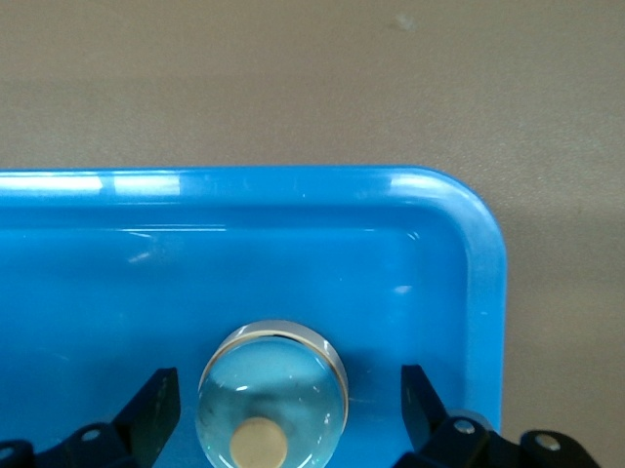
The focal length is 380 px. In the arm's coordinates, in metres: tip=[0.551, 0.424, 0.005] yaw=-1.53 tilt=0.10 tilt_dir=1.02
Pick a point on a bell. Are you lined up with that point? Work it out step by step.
Bell: pixel (271, 406)
Spot straight below the gripper: (289, 372)
Error right in the picture ≈ -0.003 m
Error up in the picture ≈ 0.001 m
Picture right, in the arm's axes = (cos(yaw), sin(yaw)) = (cos(-1.53), sin(-1.53)) = (0.041, -0.999)
Picture up, in the arm's axes = (-sin(yaw), cos(yaw)) = (0.999, 0.041)
Move = error right * picture right + error up * picture up = -0.003 * (0.041, -0.999) + 0.001 * (0.999, 0.041) = (0.001, 0.003) m
Goal = tip + move = (0.551, 0.424) + (0.001, 0.003) = (0.552, 0.427) m
Distance to move = sqrt(0.001^2 + 0.003^2) = 0.003 m
Lined up (within 0.02 m)? 0.003 < 0.02, so yes
